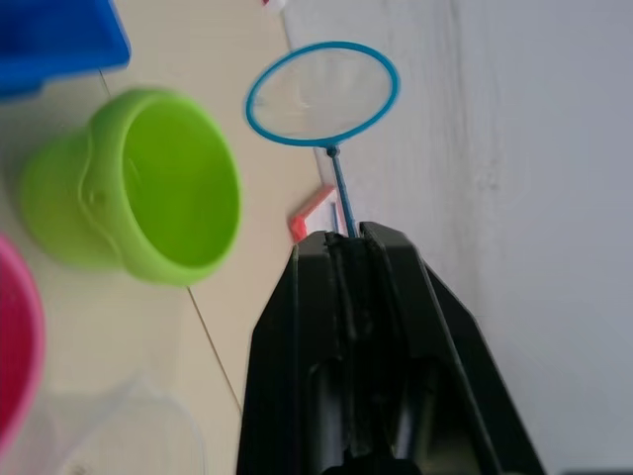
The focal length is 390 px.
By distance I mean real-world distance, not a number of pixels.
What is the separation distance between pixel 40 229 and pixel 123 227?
6.2cm

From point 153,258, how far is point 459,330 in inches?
7.13

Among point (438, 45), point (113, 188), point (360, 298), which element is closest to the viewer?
point (360, 298)

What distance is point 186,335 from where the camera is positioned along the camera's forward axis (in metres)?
0.343

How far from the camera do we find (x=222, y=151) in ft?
0.843

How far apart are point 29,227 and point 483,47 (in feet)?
1.953

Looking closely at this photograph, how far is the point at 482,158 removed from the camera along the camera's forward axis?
644 mm

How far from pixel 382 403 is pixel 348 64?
0.167 m

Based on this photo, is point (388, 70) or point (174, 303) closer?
point (388, 70)

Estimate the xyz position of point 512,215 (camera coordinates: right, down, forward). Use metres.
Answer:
(0.345, -0.034, 0.678)

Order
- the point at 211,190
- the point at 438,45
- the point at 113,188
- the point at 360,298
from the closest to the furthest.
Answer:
the point at 360,298
the point at 113,188
the point at 211,190
the point at 438,45

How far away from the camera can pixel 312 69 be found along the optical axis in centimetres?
19.2

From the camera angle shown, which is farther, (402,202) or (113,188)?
(402,202)

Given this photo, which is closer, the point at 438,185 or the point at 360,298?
the point at 360,298

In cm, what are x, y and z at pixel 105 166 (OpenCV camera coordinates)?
(-10.1, -3.2, 18.5)

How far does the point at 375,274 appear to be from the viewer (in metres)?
0.071

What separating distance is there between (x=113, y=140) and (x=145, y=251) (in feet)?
0.189

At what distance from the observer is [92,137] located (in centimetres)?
19.3

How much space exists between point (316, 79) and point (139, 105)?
0.313 feet

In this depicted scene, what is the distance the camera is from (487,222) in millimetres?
696

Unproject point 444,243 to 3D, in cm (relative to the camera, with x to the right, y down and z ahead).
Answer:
(24.2, 1.8, 73.4)

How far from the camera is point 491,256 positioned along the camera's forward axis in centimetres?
72.3

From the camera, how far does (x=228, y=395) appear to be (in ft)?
1.270
